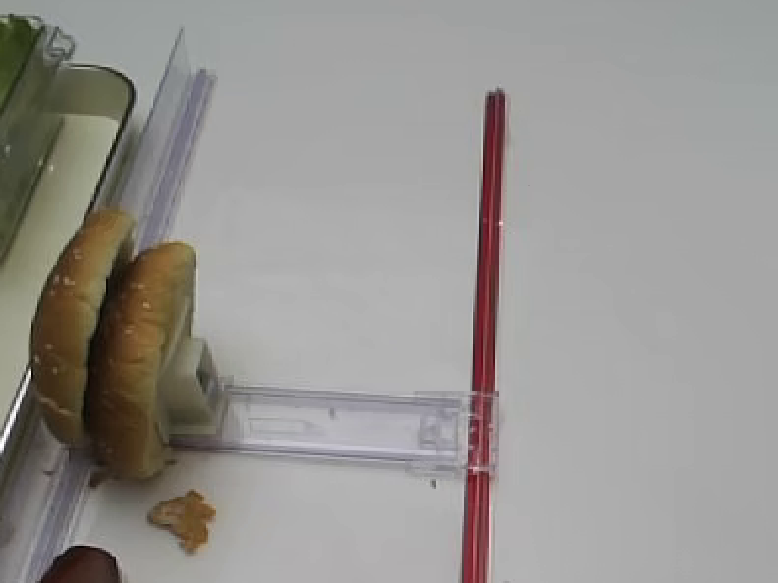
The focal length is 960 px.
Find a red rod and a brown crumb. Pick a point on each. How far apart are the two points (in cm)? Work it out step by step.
Red rod: at (476, 532), depth ≈ 37.6 cm
Brown crumb: at (183, 513), depth ≈ 37.7 cm
Difference across the image ≈ 11.5 cm
Depth difference = 37.7 − 37.6 = 0.1 cm
Straight-line distance = √(difference across the image² + depth difference²) = √(11.5² + 0.1²) = 11.5 cm
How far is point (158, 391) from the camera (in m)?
0.342
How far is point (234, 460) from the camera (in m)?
0.393
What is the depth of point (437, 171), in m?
0.495
